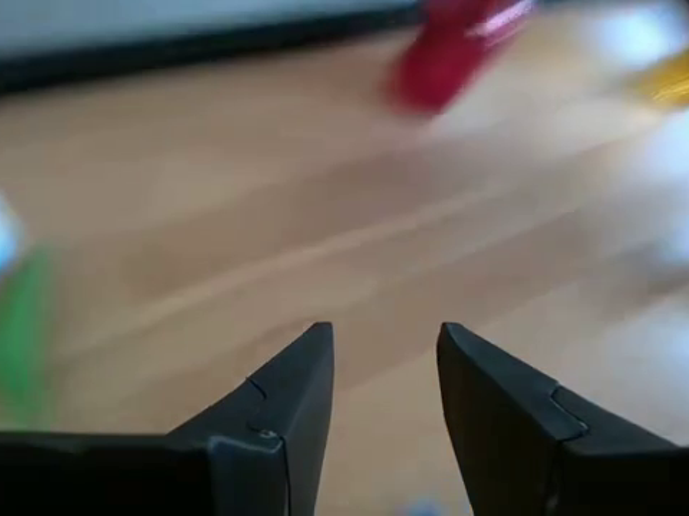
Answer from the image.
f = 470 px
Point (381, 247) — depth?
=> 32.4 centimeters
Determine whether point (16, 374) or point (296, 381) is closer to the camera.
=> Point (296, 381)
Tell me the distance between the camera and point (234, 347).
=> 27.3 centimeters
Of point (49, 139) and point (547, 384), which one is farther from the camera?
=> Point (49, 139)
From where this photo was taken, how far away is point (106, 182)?
=> 28.0 centimeters
Can you estimate how far point (381, 247) is from point (547, 384)?
=> 25.5 centimeters
How far is point (16, 374) away from point (49, 139)?
=> 14.1 centimeters
For the log: distance between point (296, 381) and point (234, 347)?
=> 20.9 centimeters
